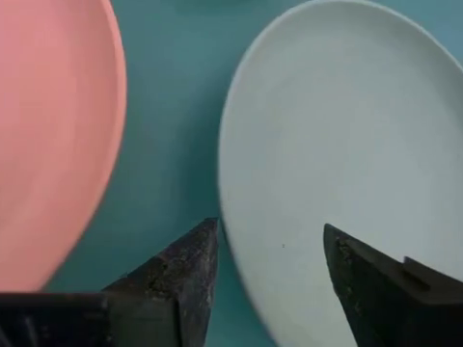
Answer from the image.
<question>lateral offset of the pink plate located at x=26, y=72 from the end effector's fingertips. Round it. Use a full sentence.</question>
<answer>For the fingers to line up with the pink plate, the hand should shift 9 cm to the left.</answer>
<question>up or down in the cam view to aim at the pink plate
Use a full sentence.</question>
<answer>Aiming the end effector at the pink plate requires, in the camera image, a move up.</answer>
